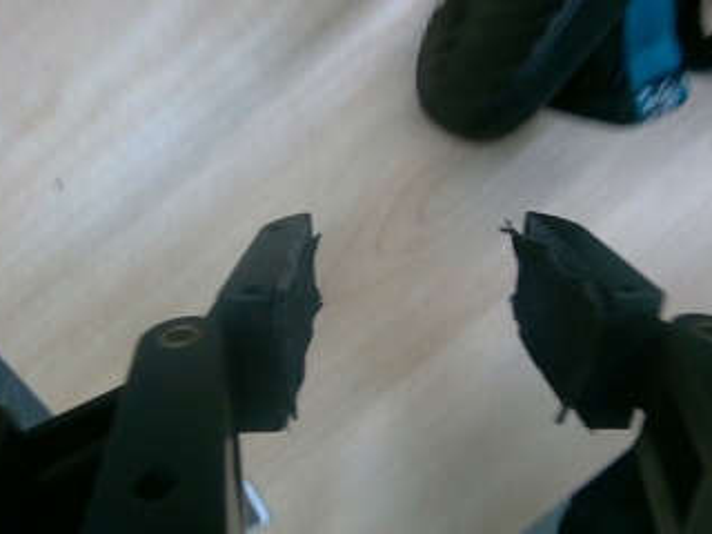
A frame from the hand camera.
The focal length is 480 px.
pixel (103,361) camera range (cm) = 20
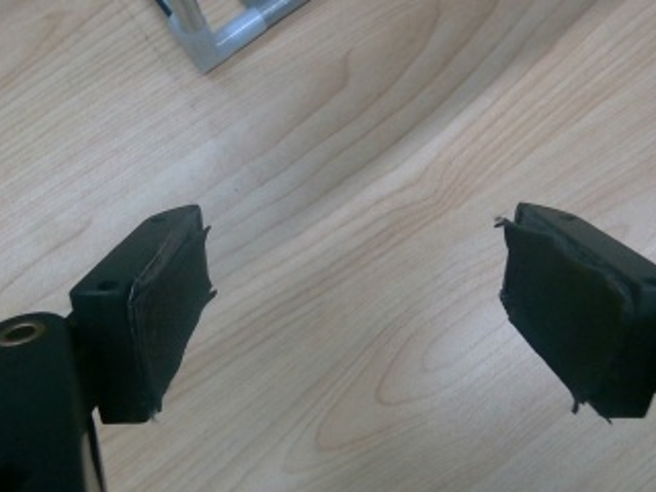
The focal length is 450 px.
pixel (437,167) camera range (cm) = 19
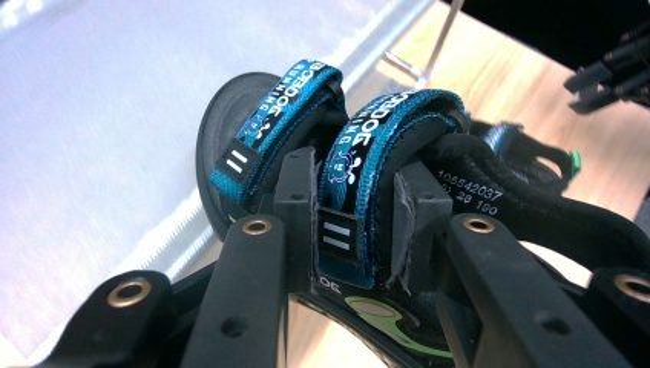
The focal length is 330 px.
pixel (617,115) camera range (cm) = 45
